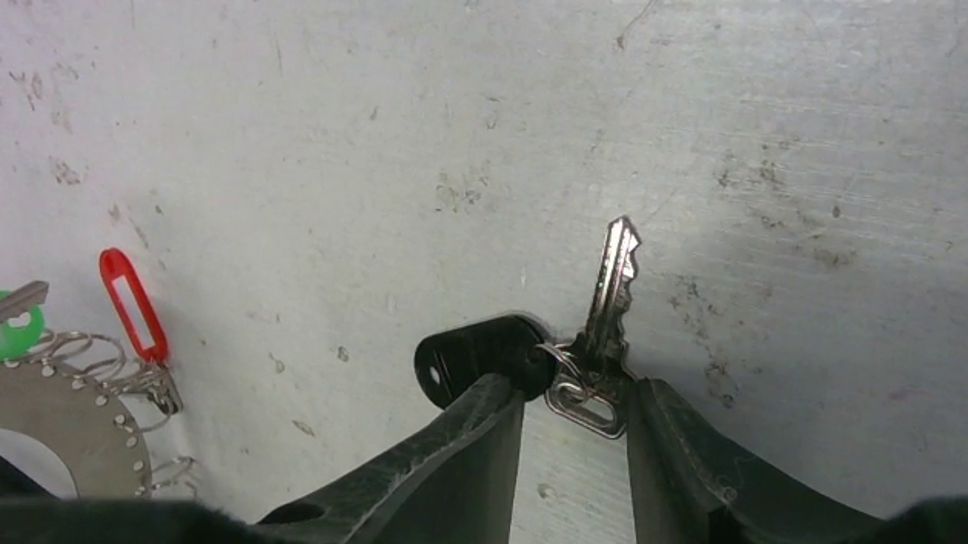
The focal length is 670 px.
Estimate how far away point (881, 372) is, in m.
0.123
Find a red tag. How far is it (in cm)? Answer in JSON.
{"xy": [122, 283], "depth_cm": 26.6}
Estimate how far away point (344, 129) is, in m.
0.173
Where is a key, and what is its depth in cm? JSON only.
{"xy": [592, 380], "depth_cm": 15.6}
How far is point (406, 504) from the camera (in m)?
0.075
